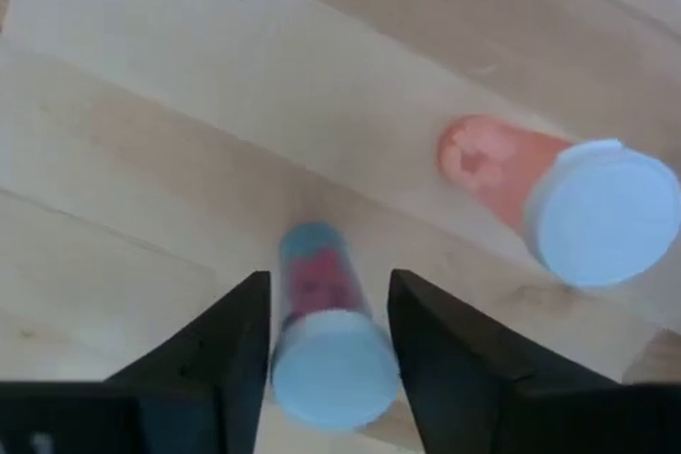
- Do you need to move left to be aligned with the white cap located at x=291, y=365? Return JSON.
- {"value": true}
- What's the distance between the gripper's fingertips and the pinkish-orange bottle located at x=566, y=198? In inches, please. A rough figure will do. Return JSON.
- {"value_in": 2}
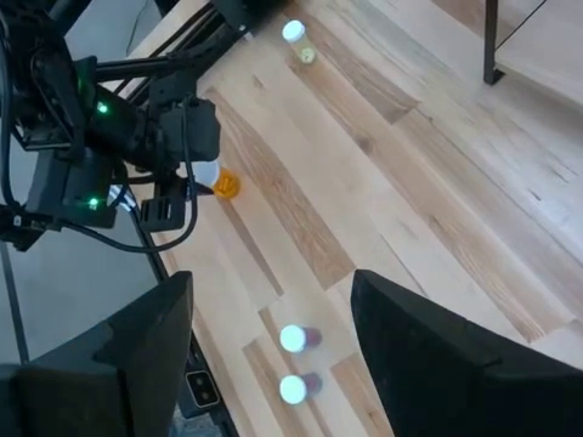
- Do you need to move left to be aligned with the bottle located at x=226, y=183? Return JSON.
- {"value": true}
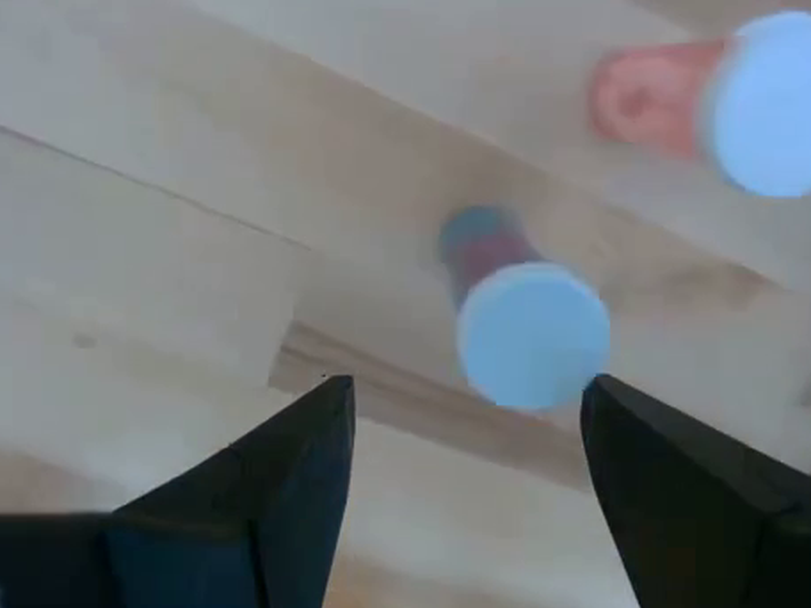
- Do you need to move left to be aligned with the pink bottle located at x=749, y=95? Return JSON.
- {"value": false}
